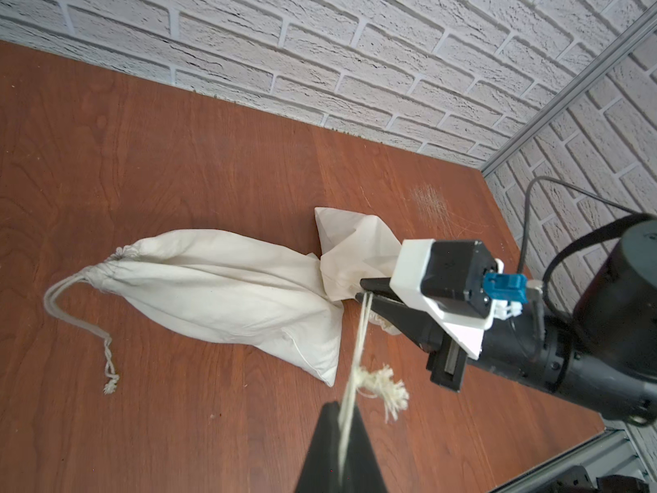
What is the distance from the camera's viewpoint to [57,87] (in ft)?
1.456

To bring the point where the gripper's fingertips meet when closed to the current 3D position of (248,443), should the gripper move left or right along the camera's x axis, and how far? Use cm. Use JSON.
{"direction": "left", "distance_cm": 9.8}

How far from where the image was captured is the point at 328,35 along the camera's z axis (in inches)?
20.49

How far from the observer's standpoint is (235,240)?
31.0 centimetres

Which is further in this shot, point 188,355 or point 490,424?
point 490,424

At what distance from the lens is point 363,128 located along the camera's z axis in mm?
697

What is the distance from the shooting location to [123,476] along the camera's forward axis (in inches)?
10.86

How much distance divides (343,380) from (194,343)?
0.206m

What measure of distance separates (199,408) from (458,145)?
839 mm

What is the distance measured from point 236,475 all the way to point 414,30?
72.2cm

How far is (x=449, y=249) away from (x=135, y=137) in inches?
19.93

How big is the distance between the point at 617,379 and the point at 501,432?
39.3 cm

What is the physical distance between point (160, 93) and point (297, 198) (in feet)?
0.970

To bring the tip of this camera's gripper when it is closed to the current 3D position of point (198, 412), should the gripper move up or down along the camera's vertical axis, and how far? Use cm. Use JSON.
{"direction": "down", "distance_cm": 12.6}

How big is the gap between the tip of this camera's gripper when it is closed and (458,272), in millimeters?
85

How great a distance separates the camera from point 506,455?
0.441 metres

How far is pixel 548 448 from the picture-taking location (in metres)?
0.480

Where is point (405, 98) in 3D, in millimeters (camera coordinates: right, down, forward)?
(182, -326, 649)

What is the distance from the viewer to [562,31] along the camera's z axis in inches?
22.67

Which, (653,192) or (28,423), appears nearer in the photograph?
(28,423)

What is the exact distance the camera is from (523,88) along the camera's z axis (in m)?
0.675

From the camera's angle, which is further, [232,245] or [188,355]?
[188,355]

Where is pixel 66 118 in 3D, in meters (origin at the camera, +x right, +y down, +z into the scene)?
(-0.381, -0.175, 0.427)

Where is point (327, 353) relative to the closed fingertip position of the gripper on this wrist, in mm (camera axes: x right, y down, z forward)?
(-5, 76, 260)

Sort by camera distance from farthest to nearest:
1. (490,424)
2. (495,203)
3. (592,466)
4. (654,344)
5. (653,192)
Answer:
(495,203)
(653,192)
(592,466)
(490,424)
(654,344)

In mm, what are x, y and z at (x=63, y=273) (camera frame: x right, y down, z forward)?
(-308, 29, 336)

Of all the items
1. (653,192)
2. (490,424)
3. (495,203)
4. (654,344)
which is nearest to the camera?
(654,344)
